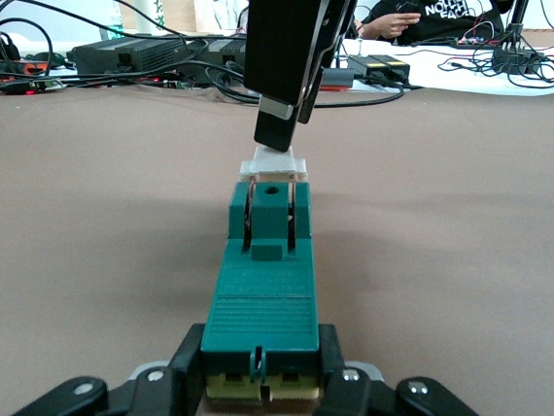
<question>Could you estimate how far the spot at 360,241 is from the camera?
A: 24.0 centimetres
B: 48.5 centimetres</question>
<answer>A</answer>
<question>I want to know how far the spot at 448,387 is from the camera.
A: 10.5 centimetres
B: 14.8 centimetres</question>
<answer>B</answer>
<question>How far off is the spot at 517,202 from whoever took this picture?
A: 48.7 centimetres
B: 27.9 centimetres</question>
<answer>B</answer>
<question>Estimate depth: the spot at 462,86.
A: 63.2 centimetres
B: 18.0 centimetres
C: 33.7 centimetres
D: 9.6 centimetres</question>
<answer>A</answer>
<question>Need depth of the spot at 190,252 from the camera.
A: 14.4 centimetres
B: 37.8 centimetres
C: 23.4 centimetres</question>
<answer>C</answer>
<question>Is the spot at 432,71 at less than 130 centimetres from the camera?
A: No
B: Yes</question>
<answer>B</answer>
